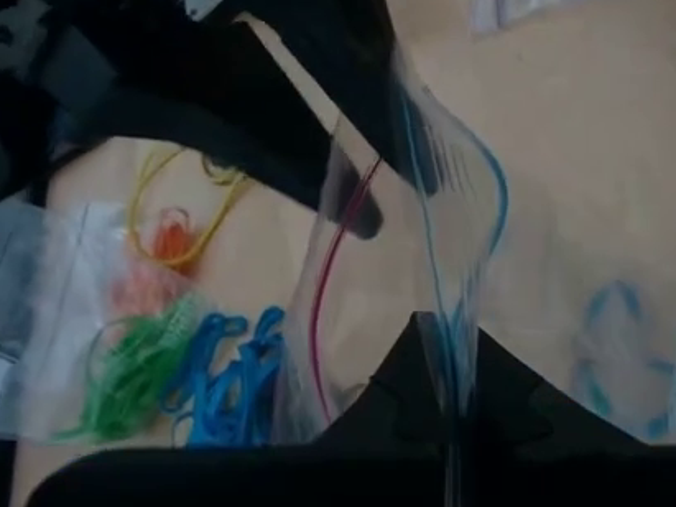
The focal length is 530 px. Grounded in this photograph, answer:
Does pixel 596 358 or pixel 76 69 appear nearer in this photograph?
pixel 76 69

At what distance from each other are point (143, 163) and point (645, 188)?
45.6 centimetres

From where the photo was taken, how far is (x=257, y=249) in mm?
397

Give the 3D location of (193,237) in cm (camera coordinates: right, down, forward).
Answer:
(-11.6, -1.3, 45.0)

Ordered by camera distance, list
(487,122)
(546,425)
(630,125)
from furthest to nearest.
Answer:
(487,122)
(630,125)
(546,425)

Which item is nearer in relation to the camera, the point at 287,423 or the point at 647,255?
the point at 647,255

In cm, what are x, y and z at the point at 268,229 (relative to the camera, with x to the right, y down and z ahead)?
(-4.9, -1.8, 39.7)

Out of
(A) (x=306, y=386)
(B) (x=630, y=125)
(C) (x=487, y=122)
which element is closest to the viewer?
(B) (x=630, y=125)

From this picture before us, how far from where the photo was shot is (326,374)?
32.3cm

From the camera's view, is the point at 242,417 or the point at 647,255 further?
the point at 242,417

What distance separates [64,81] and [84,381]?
0.316 meters

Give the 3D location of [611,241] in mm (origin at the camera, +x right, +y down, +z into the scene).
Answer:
(130, -6, 239)

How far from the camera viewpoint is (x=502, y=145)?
0.293m

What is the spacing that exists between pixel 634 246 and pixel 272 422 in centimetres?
22.7

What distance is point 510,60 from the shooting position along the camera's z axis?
30.7 centimetres

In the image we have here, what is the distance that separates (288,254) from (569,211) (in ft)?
0.633

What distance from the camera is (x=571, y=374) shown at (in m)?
0.234

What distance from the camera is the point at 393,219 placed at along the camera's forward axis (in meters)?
0.326

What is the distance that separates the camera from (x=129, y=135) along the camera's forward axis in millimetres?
137

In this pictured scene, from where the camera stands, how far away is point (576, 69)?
0.277m

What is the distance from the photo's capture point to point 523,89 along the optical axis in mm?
295

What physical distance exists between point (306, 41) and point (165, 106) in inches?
1.55

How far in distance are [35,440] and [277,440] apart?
0.611 feet
